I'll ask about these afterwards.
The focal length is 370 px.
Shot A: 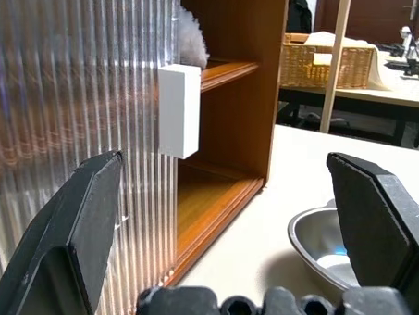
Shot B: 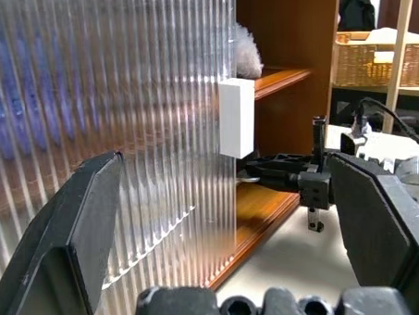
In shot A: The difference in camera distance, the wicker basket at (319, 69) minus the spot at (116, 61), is 91 cm.
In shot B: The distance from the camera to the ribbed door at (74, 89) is 16 cm.
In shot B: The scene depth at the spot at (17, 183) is 15 cm.
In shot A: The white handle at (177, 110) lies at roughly 21 cm from the camera.
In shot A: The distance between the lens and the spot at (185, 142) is 22 cm.
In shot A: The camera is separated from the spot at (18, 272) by 7 cm.
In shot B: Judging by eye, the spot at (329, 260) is 36 cm from the camera.
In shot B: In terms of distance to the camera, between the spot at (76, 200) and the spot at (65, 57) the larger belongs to the spot at (65, 57).
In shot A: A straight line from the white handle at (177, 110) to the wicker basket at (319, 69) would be 98 cm long.
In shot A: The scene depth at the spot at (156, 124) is 22 cm.
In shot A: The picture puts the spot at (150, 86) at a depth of 21 cm.
